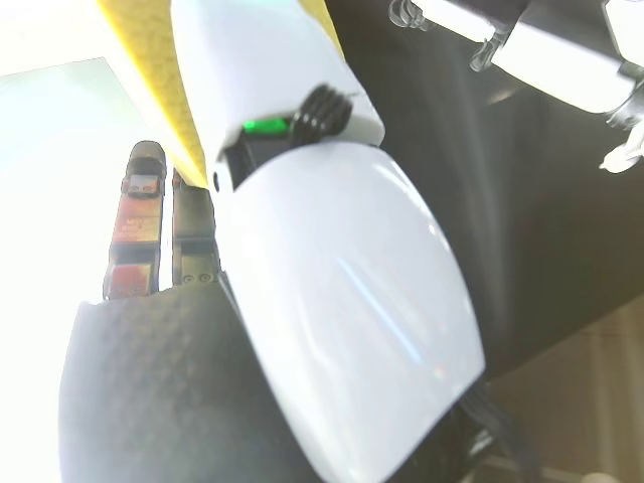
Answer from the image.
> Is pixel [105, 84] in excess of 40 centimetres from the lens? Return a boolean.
False
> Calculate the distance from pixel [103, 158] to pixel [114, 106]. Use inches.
2.1 inches
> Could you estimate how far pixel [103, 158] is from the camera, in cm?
27.1 centimetres
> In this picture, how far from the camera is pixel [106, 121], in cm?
27.5 centimetres
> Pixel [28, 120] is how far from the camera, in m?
0.239 metres
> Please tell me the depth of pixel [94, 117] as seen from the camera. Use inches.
10.6 inches
